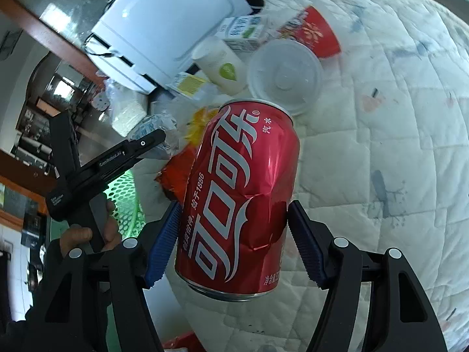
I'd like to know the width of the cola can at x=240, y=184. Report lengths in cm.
Around 5.6 cm, I'd say.

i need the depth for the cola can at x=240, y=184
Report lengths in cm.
Close to 9.7 cm.

